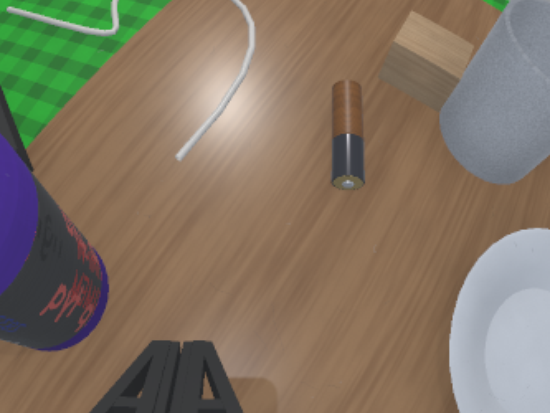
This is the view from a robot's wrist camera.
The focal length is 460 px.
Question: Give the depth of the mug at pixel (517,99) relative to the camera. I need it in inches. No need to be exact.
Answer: 8

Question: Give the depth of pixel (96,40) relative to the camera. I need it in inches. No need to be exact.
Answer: 11

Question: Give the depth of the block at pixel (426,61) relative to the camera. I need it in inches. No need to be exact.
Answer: 10

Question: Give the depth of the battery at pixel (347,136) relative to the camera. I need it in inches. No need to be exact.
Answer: 10

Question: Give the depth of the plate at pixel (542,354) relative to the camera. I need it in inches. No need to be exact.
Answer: 9

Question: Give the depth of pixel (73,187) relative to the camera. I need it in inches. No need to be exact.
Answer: 10

